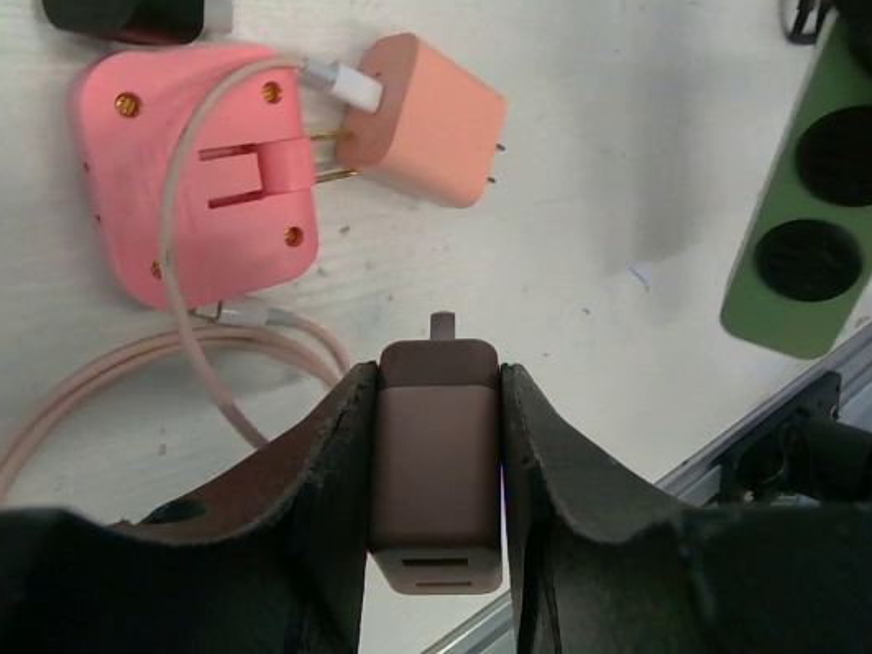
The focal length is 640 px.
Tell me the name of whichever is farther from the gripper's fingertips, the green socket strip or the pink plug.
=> The green socket strip
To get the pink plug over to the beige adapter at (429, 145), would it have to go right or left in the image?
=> Right
